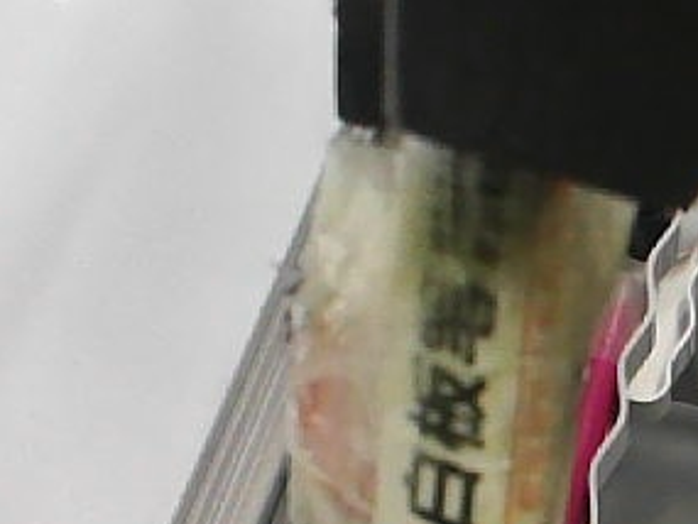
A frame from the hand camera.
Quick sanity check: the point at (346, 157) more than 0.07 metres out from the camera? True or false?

True

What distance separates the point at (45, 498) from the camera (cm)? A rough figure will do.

About 24 centimetres from the camera.

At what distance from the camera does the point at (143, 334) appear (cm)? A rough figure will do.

About 26 centimetres.

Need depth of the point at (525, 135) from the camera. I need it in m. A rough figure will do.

Its depth is about 0.07 metres.

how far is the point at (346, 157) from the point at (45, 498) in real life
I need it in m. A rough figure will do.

Approximately 0.17 metres.

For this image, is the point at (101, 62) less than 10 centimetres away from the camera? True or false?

False

